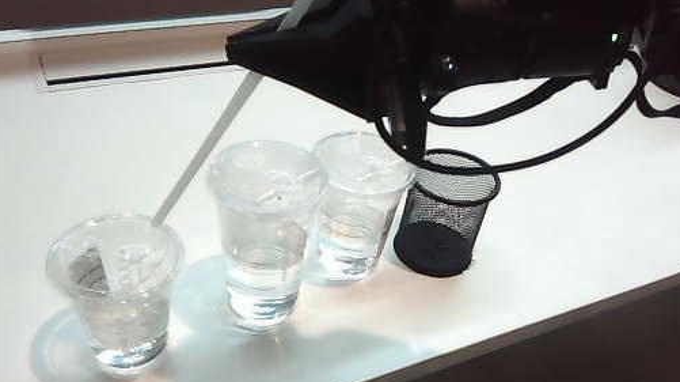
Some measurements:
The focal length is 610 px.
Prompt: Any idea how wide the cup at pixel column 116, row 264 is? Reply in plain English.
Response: I'd say 8.5 centimetres.

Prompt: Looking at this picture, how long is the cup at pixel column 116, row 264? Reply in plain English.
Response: Probably 11.9 centimetres.

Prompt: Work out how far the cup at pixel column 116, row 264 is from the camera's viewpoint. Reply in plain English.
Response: Estimated at 46.2 centimetres.

